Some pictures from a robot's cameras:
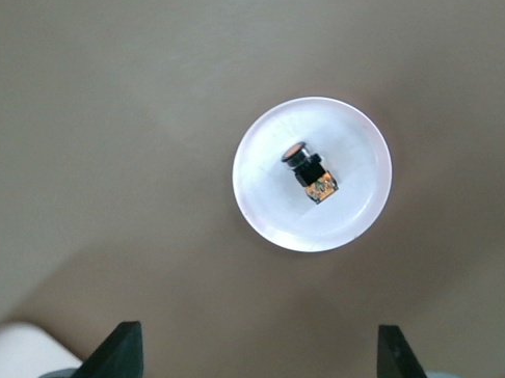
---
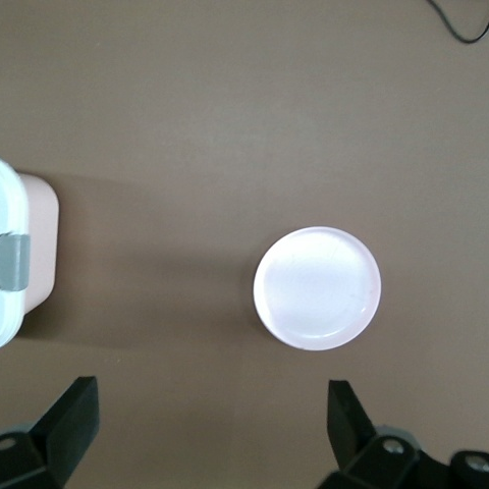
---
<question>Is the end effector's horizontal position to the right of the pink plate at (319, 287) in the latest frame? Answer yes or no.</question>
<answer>No</answer>
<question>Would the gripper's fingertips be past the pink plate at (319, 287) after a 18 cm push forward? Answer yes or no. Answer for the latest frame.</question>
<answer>No</answer>
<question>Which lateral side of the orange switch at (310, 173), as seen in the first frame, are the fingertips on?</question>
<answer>Left</answer>
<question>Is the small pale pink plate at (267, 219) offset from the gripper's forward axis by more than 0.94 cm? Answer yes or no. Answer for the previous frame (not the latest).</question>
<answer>Yes</answer>
